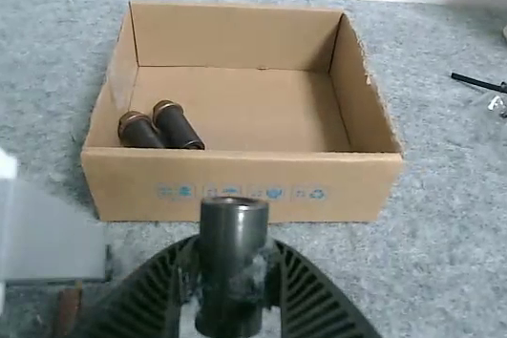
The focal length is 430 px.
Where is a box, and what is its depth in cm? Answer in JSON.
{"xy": [271, 81], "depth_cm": 32.4}
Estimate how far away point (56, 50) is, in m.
0.33
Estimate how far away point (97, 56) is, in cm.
33.1
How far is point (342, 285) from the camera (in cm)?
21.3
